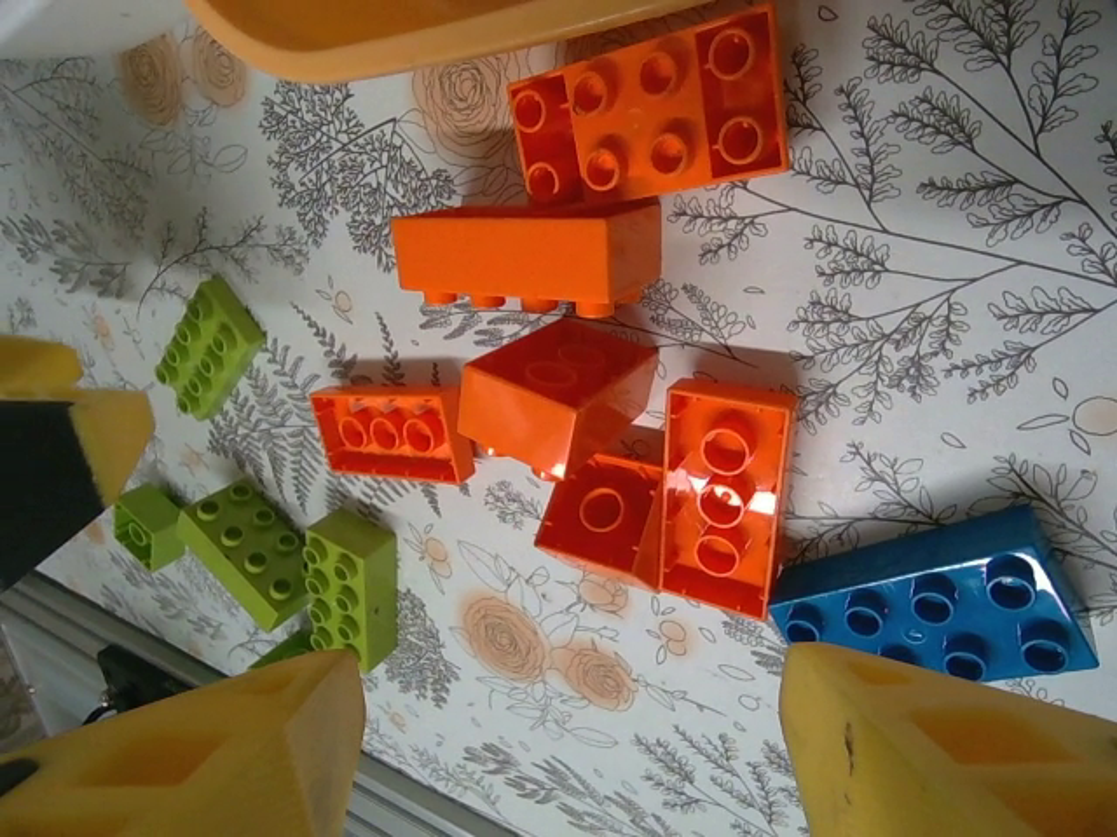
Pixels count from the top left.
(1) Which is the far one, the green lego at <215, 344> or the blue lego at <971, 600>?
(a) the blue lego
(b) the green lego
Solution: b
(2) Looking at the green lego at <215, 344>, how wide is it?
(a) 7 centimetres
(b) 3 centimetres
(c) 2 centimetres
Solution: b
